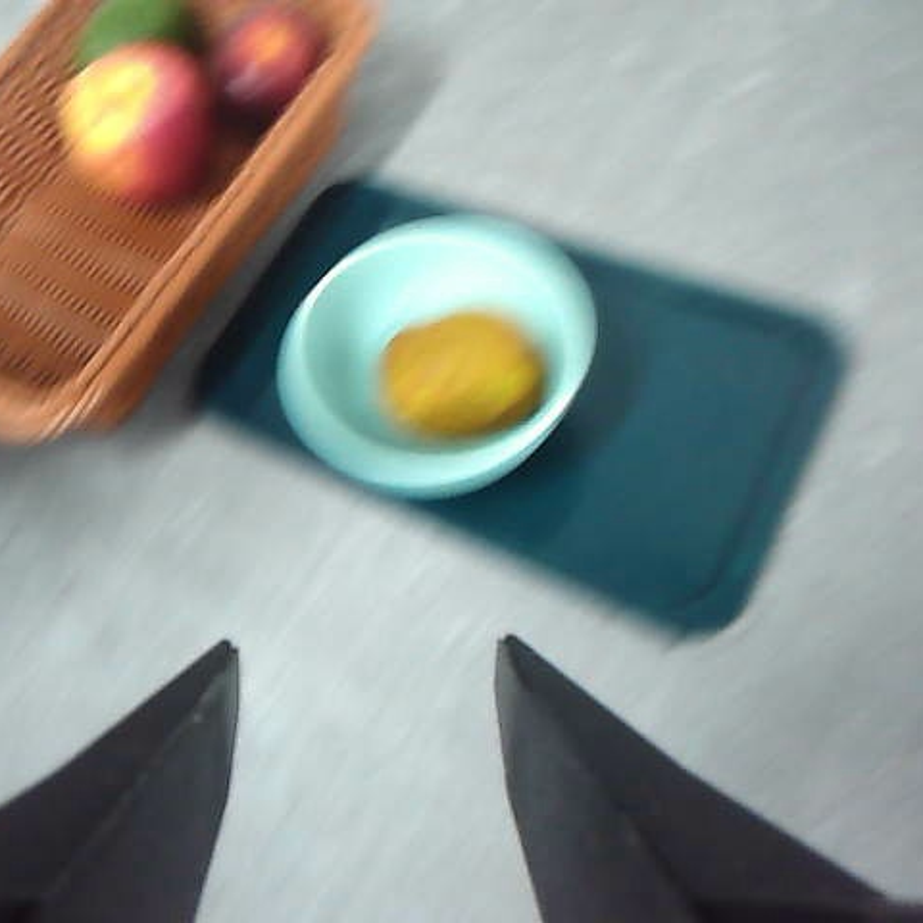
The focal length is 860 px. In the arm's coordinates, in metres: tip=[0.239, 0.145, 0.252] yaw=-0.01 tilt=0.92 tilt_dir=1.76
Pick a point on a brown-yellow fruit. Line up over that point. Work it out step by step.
Brown-yellow fruit: pixel (462, 375)
Going straight down, the gripper lands at: (513, 850)
Error right in the image ≈ -0.002 m
Error up in the image ≈ 0.168 m
Image right, in the arm's axes = (cos(yaw), sin(yaw)) = (cos(-0.01), sin(-0.01)) = (1.000, -0.010)
Image up, in the arm's axes = (-sin(yaw), cos(yaw)) = (0.010, 1.000)
Move = error right × image right + error up × image up = -0.002 × (1.000, -0.010) + 0.168 × (0.010, 1.000) = (0.000, 0.168) m
New position = tip + move = (0.239, 0.145) + (0.000, 0.168) = (0.239, 0.313) m
Length of the move = √(0.000² + 0.168²) = 0.168 m
Lined up to begin with (within 0.02 m)? 0.168 ≥ 0.02, so no
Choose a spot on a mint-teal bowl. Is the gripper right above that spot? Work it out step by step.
Mint-teal bowl: pixel (312, 375)
Going straight down, the gripper lands at: (513, 850)
Error right in the image ≈ -0.065 m
Error up in the image ≈ 0.177 m
Image right, in the arm's axes = (cos(yaw), sin(yaw)) = (cos(-0.01), sin(-0.01)) = (1.000, -0.010)
Image up, in the arm's axes = (-sin(yaw), cos(yaw)) = (0.010, 1.000)
Move = error right × image right + error up × image up = -0.065 × (1.000, -0.010) + 0.177 × (0.010, 1.000) = (-0.063, 0.178) m
New position = tip + move = (0.239, 0.145) + (-0.063, 0.178) = (0.176, 0.323) m
Length of the move = √((-0.063)² + 0.178²) = 0.189 m
Lined up (within 0.02 m)? 0.189 ≥ 0.02, so no
